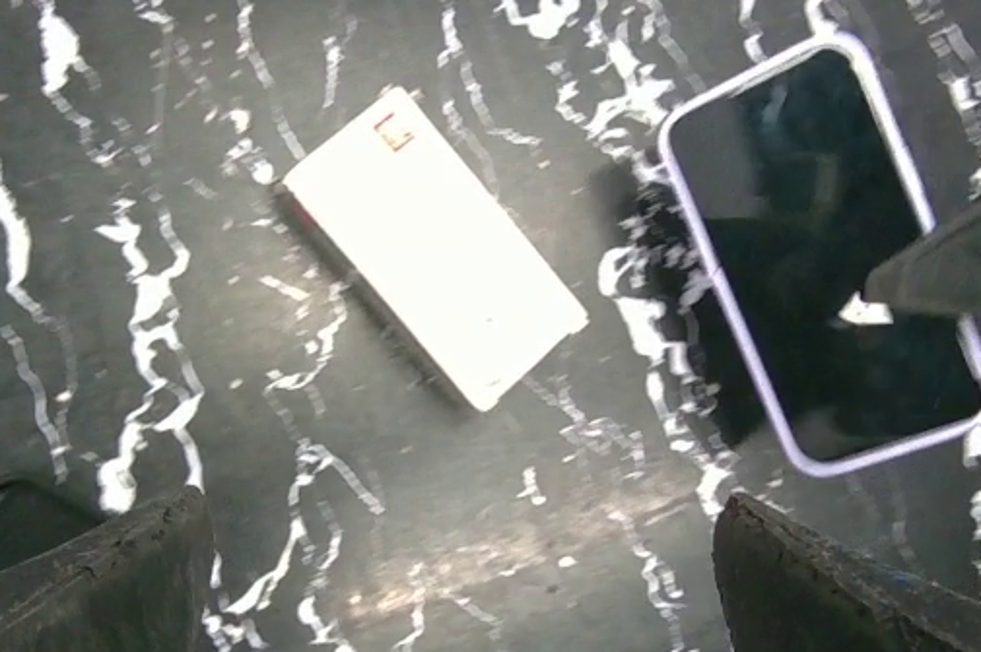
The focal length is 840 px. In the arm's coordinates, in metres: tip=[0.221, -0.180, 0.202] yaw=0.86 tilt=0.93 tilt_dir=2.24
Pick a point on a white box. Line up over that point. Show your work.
White box: at (401, 208)
Going straight down, the gripper lands at: (353, 470)
Gap right in the picture ≈ 0.013 m
Gap up in the picture ≈ 0.095 m
Picture right, in the arm's axes = (cos(yaw), sin(yaw)) = (cos(0.86), sin(0.86)) = (0.652, 0.758)
Picture up, in the arm's axes = (-sin(yaw), cos(yaw)) = (-0.758, 0.652)
Move = gap right * picture right + gap up * picture up = 0.013 * (0.652, 0.758) + 0.095 * (-0.758, 0.652) = (-0.064, 0.072) m
New position = tip + move = (0.221, -0.180) + (-0.064, 0.072) = (0.157, -0.108) m
Length of the move = sqrt((-0.064)^2 + 0.072^2) = 0.096 m
Lined up already (within 0.02 m)? 0.096 >= 0.02, so no
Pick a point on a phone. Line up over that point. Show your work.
Phone: at (783, 150)
Going straight down, the gripper lands at: (353, 470)
Gap right in the picture ≈ 0.147 m
Gap up in the picture ≈ 0.117 m
Picture right, in the arm's axes = (cos(yaw), sin(yaw)) = (cos(0.86), sin(0.86)) = (0.652, 0.758)
Picture up, in the arm's axes = (-sin(yaw), cos(yaw)) = (-0.758, 0.652)
Move = gap right * picture right + gap up * picture up = 0.147 * (0.652, 0.758) + 0.117 * (-0.758, 0.652) = (0.007, 0.188) m
New position = tip + move = (0.221, -0.180) + (0.007, 0.188) = (0.228, 0.008) m
Length of the move = sqrt(0.007^2 + 0.188^2) = 0.188 m
Lined up already (within 0.02 m)? 0.188 >= 0.02, so no
